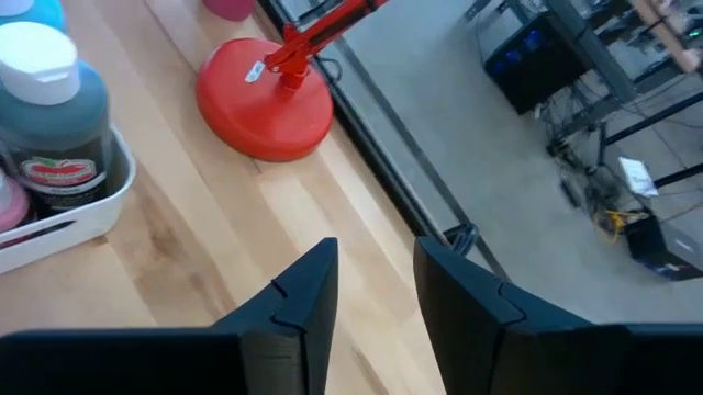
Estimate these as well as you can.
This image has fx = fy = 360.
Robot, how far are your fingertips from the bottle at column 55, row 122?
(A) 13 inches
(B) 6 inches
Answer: (B)
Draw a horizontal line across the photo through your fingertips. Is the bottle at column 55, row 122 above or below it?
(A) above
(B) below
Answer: (A)
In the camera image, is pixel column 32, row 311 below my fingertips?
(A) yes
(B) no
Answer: (A)
